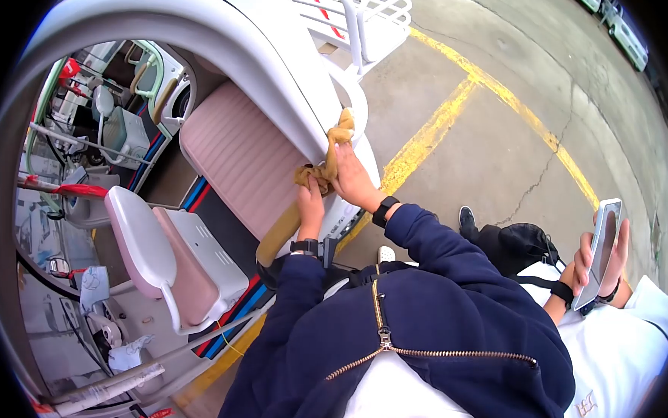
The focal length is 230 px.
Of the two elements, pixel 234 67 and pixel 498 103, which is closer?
pixel 234 67

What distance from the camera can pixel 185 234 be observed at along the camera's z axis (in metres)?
1.07

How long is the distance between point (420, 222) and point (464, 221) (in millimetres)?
1034

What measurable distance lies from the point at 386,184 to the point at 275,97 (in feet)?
4.00

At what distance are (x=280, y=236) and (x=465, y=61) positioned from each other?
6.313 ft

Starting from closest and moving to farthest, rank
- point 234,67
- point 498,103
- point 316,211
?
point 234,67 < point 316,211 < point 498,103

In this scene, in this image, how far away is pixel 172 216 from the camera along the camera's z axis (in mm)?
1173

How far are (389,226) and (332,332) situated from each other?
25.9cm

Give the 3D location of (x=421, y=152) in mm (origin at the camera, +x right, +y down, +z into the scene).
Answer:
(549, -362, 1367)

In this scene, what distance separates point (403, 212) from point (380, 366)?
0.30 meters

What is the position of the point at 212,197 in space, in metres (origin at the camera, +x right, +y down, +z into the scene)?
(-0.798, -0.083, 1.384)

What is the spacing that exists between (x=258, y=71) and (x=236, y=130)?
74.8cm

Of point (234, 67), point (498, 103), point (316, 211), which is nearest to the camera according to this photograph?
point (234, 67)

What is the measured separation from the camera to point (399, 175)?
1.38 meters

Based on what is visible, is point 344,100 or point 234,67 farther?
point 344,100

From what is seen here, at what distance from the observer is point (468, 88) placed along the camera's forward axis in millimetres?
1345

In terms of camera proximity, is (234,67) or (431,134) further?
(431,134)

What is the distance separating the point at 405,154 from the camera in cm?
139.2

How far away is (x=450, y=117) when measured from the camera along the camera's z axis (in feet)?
4.42

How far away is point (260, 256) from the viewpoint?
0.61m

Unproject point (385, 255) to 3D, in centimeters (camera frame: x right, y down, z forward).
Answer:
(29.2, 26.0, 127.3)

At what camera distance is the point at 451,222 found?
52.05 inches

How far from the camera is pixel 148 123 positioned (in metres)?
1.57
